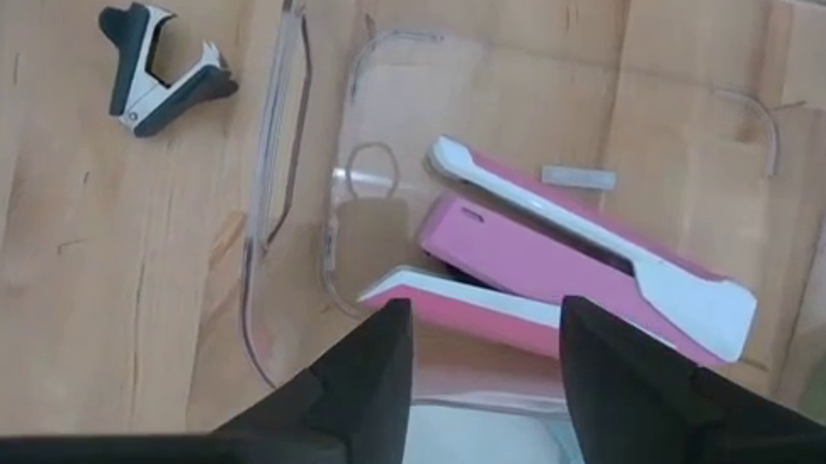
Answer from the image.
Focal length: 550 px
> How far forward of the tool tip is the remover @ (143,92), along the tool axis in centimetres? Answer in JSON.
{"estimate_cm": 15}
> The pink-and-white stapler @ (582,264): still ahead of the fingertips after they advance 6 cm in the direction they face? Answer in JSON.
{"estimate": true}
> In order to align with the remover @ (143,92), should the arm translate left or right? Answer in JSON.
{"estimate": "left"}
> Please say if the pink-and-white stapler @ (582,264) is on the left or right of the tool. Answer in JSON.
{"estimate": "right"}
